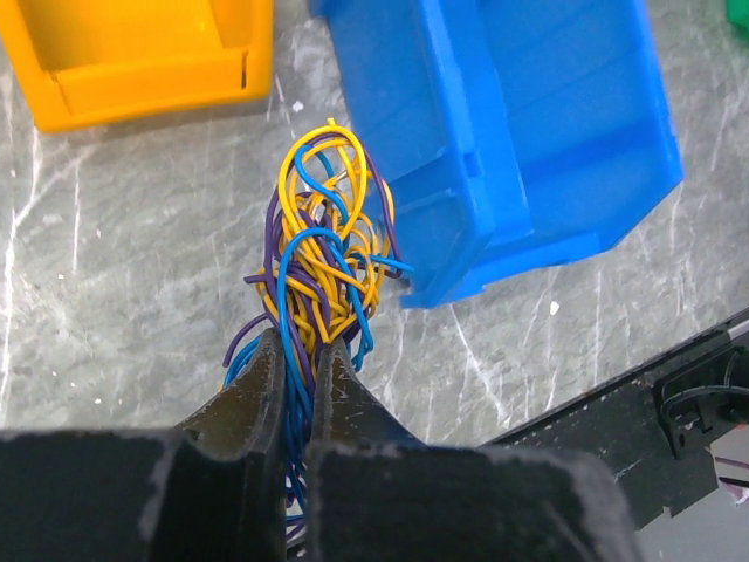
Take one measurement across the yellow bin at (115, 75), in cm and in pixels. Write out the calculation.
Physical size ≈ 11.8 cm
Edges: (13, 66), (270, 66)
Size in pixels = 270 − 13 = 257 px
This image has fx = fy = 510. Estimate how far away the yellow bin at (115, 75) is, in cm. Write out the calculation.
Depth = focal length × physical size ÷ size in pixels = 510 × 11.8 ÷ 257 = 23.4 cm
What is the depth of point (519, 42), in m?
0.354
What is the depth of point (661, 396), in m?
0.418
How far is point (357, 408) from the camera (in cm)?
9.0
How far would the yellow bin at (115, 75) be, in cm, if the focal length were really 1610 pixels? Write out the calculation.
Depth = focal length × physical size ÷ size in pixels = 1610 × 11.8 ÷ 257 = 73.9 cm
